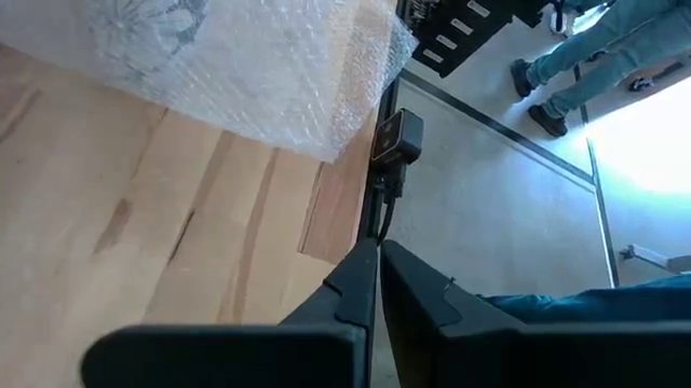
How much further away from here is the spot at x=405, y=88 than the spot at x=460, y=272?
Approximately 23.4 centimeters.

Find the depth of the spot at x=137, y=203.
Approximately 24.5 centimeters.

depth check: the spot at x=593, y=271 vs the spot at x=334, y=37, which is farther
The spot at x=593, y=271.

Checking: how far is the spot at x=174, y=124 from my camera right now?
Approximately 27.6 centimeters.

